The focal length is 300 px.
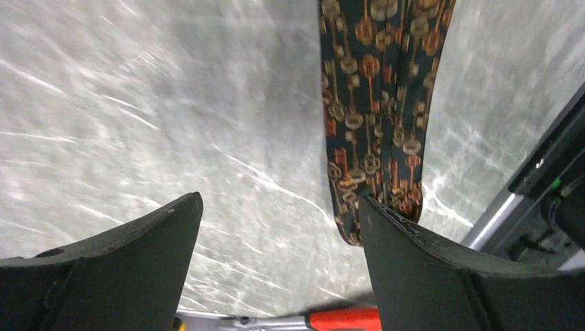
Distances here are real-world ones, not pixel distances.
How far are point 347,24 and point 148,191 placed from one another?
177mm

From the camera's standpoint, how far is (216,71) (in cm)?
17.2

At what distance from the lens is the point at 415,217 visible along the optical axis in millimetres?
219

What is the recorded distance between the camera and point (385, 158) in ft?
0.627

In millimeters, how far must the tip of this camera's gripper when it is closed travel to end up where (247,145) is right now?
64

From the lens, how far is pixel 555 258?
25.0cm

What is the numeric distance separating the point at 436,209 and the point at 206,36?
0.667 ft

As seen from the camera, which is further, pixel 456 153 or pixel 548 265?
pixel 548 265

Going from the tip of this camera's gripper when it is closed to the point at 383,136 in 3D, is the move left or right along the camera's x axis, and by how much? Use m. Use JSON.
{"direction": "right", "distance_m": 0.063}

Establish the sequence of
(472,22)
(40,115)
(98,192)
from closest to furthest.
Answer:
(472,22), (40,115), (98,192)

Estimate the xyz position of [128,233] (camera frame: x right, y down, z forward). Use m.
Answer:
(-0.051, 0.021, 0.092)

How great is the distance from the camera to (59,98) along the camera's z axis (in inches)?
7.13

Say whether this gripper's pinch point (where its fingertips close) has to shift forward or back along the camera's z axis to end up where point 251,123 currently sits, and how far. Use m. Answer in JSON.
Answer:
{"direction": "forward", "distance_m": 0.041}

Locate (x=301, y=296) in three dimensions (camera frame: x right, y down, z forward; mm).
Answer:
(9, 129, 298)

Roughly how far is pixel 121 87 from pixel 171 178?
6.9cm

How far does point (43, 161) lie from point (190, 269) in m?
0.144

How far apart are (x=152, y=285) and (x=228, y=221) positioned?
14.2 cm

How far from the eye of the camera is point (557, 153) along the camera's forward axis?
0.659 feet

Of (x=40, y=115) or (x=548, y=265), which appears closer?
(x=40, y=115)

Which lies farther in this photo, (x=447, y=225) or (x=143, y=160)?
(x=447, y=225)

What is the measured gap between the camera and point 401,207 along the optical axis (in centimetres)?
21.2

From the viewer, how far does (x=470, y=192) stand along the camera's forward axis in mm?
223

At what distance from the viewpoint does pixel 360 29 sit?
0.151 meters

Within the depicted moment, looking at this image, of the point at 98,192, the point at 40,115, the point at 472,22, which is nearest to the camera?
the point at 472,22

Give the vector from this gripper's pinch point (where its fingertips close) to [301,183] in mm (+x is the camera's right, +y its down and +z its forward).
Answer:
(13, -5, 69)

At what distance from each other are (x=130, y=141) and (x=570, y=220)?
295 mm

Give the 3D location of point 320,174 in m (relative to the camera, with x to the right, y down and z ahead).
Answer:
(0.020, 0.005, 0.213)
